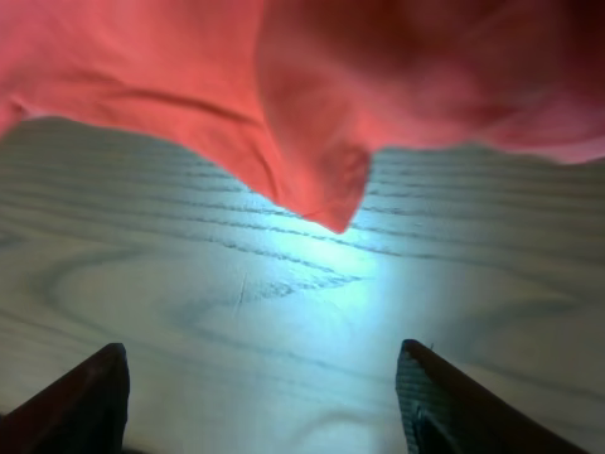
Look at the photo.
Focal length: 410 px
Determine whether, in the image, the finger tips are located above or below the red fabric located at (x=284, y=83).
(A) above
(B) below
B
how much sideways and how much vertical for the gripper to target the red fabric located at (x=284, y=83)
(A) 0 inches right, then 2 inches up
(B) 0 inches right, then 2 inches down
A
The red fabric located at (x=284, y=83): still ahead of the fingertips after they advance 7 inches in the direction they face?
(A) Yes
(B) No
B
